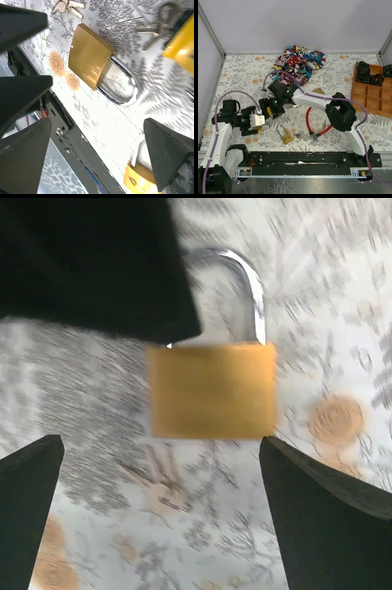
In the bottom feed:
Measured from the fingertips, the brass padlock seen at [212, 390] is 4.9 centimetres away.
